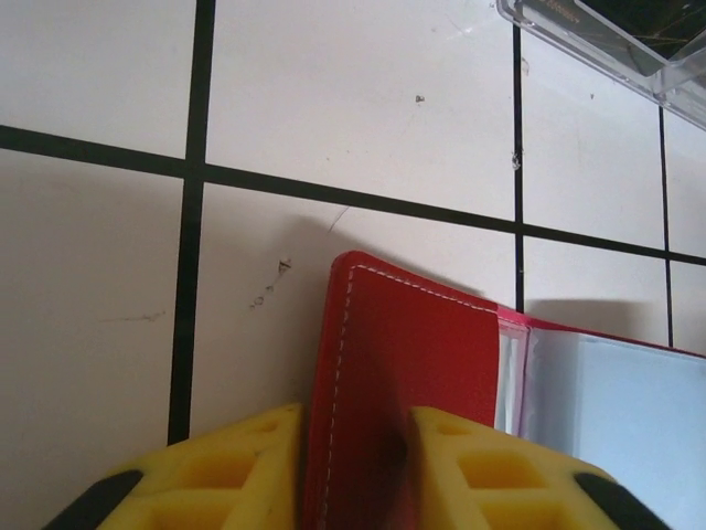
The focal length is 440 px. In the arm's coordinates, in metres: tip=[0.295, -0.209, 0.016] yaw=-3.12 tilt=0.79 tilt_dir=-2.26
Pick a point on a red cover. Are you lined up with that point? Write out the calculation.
Red cover: at (408, 341)
Spot straight below the gripper: (357, 426)
Gap right in the picture ≈ 0.012 m
Gap up in the picture ≈ 0.018 m
Picture right, in the arm's axes = (cos(yaw), sin(yaw)) = (cos(-3.12), sin(-3.12)) = (-1.000, -0.022)
Picture up, in the arm's axes = (-sin(yaw), cos(yaw)) = (0.022, -1.000)
Move = gap right * picture right + gap up * picture up = 0.012 * (-1.000, -0.022) + 0.018 * (0.022, -1.000) = (-0.012, -0.018) m
Target = tip + move = (0.295, -0.209) + (-0.012, -0.018) = (0.283, -0.227) m
Distance to move = sqrt((-0.012)^2 + (-0.018)^2) = 0.022 m
Lined up (within 0.02 m)? 0.022 >= 0.02, so no
